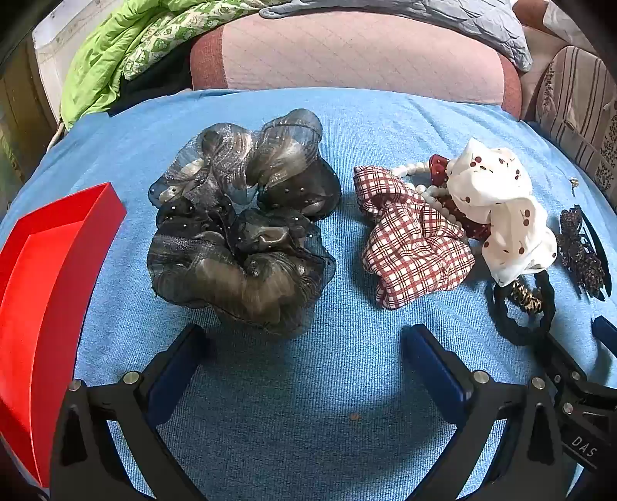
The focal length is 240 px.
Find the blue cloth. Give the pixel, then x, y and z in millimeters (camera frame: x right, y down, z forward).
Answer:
(269, 385), at (-16, 56, 93)

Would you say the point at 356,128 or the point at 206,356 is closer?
the point at 206,356

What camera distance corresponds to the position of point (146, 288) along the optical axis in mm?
120

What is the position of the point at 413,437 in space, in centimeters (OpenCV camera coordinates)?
(4.7, 7.9, 7.4)

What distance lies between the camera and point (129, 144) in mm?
249

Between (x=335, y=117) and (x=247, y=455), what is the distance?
0.304 meters

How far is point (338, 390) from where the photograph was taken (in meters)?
0.090

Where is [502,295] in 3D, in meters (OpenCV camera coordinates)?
(0.116, 0.022, 0.105)

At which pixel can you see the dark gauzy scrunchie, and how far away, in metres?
(239,219), 0.101 metres

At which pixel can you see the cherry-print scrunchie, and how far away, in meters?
[505, 208], 0.083 meters

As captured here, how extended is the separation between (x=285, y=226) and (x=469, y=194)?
9.1cm

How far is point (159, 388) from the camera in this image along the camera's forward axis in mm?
60

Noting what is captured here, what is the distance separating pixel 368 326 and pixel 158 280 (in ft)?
0.319

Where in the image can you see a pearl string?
[420, 189]

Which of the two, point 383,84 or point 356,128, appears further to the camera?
point 383,84

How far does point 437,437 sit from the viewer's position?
0.072 meters

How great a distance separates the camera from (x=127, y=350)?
96 mm

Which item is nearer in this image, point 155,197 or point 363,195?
point 155,197

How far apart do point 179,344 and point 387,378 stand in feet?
0.299

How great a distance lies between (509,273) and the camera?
8.8 cm

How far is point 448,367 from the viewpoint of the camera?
6.8cm
